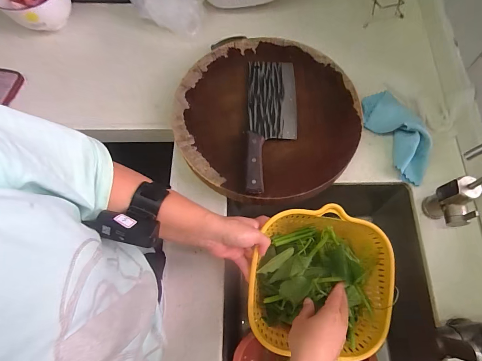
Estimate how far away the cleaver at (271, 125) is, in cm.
52.0
